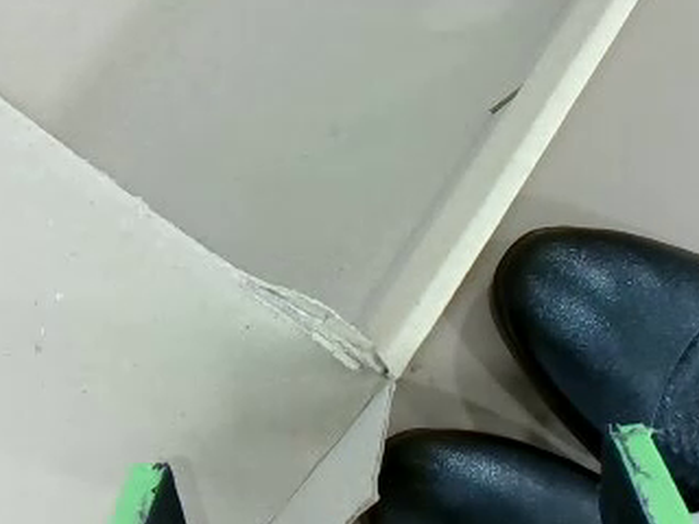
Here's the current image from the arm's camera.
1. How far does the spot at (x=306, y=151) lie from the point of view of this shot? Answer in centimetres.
27.8 cm
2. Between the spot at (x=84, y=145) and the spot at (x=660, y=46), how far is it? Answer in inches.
8.9 in
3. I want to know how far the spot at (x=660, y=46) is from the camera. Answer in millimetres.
298 mm
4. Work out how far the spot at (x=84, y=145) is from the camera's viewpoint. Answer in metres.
0.270 m
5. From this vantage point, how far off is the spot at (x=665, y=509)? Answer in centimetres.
10.8 cm
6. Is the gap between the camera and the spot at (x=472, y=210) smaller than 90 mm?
No
